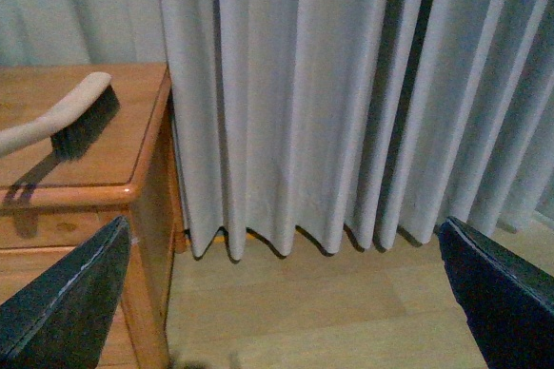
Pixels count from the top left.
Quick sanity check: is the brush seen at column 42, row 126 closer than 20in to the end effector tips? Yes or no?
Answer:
Yes
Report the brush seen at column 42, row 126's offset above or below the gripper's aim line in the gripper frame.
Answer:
Down: 4.3in
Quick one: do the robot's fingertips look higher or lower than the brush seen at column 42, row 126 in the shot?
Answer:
Lower
